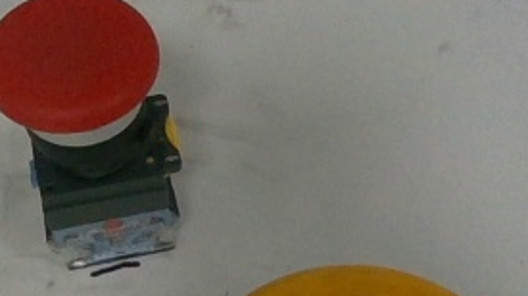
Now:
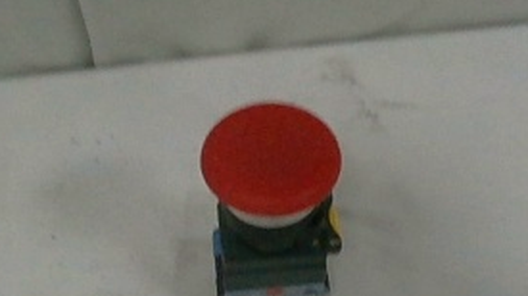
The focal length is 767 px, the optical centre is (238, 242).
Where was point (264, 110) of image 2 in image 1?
[54, 0]
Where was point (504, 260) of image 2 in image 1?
[381, 162]
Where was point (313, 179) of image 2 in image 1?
[124, 81]
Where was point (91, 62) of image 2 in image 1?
out of view
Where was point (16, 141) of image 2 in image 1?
out of view
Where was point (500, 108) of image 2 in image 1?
out of view
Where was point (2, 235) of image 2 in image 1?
out of view
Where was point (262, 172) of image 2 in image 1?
[59, 76]
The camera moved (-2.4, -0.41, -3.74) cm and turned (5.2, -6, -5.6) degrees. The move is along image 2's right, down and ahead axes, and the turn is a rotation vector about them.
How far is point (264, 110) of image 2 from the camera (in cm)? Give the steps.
Match in image 1: (54, 0)
Lens distortion: small
With the camera's turn undone = (54, 0) rotated by (-5.2, 6, 5.6) degrees = (160, 66)
Parallax in x = 160 − 264 = -104 px
Pixels from centre = 160 − 238 = -78 px
Depth = (focal length × move right − pixels from centre × move ahead) ÷ parallax = (767 × (-2.4) − (-78) × (-3.74)) ÷ (-104) = (-1840.8 − 291.72) ÷ (-104) = -2132.52 ÷ (-104) = 20.5 cm
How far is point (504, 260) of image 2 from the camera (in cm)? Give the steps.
Match in image 1: (381, 162)
Lens distortion: small
With the camera's turn undone = (381, 162) rotated by (-5.2, 6, 5.6) degrees = (469, 249)
Parallax in x = 469 − 504 = -35 px
Pixels from centre = 469 − 238 = 231 px
Depth = (focal length × move right − pixels from centre × move ahead) ÷ parallax = (767 × (-2.4) − 231 × (-3.74)) ÷ (-35) = (-1840.8 − (-863.94)) ÷ (-35) = -976.86 ÷ (-35) = 27.9 cm
